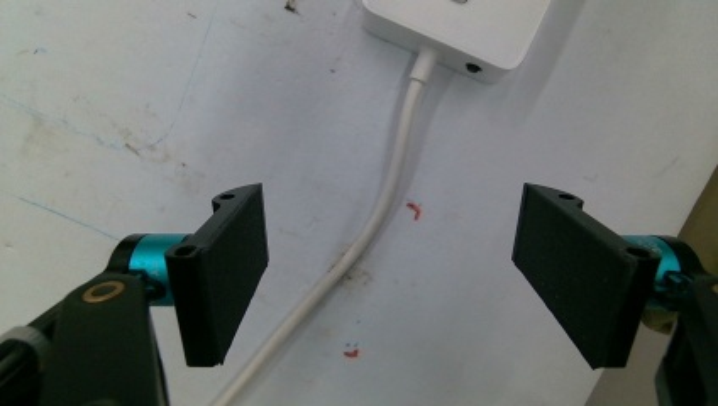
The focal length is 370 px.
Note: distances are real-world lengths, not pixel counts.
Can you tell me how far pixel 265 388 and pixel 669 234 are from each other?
262mm

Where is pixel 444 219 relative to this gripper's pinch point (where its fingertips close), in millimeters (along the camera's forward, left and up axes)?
(105, -40, -7)

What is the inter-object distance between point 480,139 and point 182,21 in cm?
18.5

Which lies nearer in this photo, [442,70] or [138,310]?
[138,310]

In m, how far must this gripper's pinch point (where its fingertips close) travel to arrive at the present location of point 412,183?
0.11

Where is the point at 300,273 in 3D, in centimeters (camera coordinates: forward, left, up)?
(22.4, 3.6, -4.3)

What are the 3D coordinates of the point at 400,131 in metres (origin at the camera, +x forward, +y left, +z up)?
(0.204, -0.023, 0.040)

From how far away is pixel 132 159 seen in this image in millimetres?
221

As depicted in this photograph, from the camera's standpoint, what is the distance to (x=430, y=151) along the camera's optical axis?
0.21 m

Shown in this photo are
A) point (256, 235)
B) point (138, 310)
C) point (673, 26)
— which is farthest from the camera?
point (673, 26)

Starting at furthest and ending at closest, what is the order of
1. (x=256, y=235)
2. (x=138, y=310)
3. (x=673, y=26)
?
(x=673, y=26), (x=256, y=235), (x=138, y=310)

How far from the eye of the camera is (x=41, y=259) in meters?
0.23

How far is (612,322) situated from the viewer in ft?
0.24

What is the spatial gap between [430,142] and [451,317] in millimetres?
106

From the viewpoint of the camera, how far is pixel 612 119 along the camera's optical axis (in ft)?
0.68

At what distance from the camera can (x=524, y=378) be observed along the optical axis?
0.737 feet

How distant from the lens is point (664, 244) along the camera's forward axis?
0.270 ft

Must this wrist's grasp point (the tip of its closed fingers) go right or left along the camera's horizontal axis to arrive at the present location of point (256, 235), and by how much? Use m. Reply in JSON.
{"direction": "left", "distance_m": 0.041}

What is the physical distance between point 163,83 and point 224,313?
0.611ft

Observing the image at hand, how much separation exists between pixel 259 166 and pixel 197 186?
0.04 metres

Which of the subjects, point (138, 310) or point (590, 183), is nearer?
point (138, 310)

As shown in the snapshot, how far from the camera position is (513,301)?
22.0 centimetres

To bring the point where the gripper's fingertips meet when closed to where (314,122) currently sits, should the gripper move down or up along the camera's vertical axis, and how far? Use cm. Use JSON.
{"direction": "up", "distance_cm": 4.9}

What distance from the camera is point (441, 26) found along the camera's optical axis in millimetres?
178

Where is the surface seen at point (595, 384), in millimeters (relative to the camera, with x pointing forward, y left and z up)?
(223, -145, -112)

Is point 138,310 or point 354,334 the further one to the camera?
point 354,334

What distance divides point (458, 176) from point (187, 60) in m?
0.17
